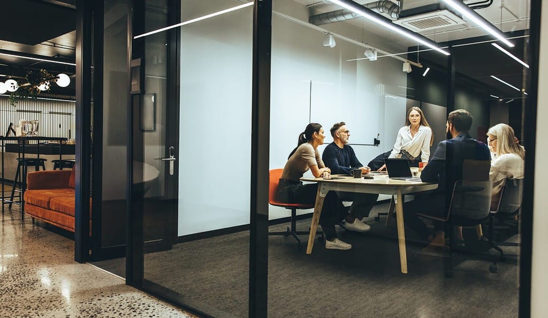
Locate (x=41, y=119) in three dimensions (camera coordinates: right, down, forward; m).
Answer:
(-7.82, -1.32, 14.49)

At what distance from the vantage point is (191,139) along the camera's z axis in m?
2.83

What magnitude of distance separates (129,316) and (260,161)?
1.39m

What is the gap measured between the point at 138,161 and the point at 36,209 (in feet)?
9.84

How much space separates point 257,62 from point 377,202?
3.49 feet

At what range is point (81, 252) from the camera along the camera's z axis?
13.3 ft

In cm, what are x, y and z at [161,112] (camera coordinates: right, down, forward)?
(-83, -35, 320)

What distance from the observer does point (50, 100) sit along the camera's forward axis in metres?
14.7

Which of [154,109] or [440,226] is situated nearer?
[440,226]

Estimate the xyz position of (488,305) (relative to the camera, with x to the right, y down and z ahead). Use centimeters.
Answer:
(80, 55, 160)

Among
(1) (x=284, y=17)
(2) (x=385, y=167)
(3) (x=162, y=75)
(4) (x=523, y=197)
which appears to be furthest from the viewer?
(3) (x=162, y=75)

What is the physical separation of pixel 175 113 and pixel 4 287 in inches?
77.5

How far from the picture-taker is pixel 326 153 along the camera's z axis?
2209mm

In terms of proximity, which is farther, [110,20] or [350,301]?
[110,20]

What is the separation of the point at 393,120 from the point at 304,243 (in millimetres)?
812

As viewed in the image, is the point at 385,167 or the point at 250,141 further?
the point at 250,141

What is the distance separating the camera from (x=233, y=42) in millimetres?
2570

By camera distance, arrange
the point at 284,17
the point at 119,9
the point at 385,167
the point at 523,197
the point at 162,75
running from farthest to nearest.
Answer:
the point at 119,9, the point at 162,75, the point at 284,17, the point at 385,167, the point at 523,197

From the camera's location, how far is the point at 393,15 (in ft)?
6.10

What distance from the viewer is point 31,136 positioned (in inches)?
295

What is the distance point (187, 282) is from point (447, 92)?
6.96 ft

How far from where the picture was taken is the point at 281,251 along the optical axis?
2377 mm

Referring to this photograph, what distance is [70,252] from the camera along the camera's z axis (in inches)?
175
